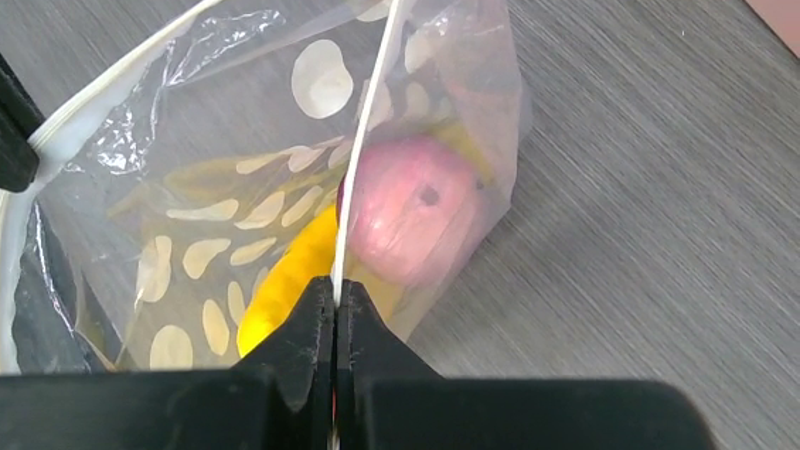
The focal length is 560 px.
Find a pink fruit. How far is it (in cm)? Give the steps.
Position in the image: (411, 207)
Edges: (419, 136), (419, 287)
Size in pixels = 287 − 136 = 151 px
True size ≈ 7.6 cm
Distance = focal length × true size / size in pixels = 560 × 7.6 / 151 = 28.2 cm
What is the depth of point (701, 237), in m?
0.328
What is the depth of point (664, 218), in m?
0.335
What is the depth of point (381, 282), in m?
0.273
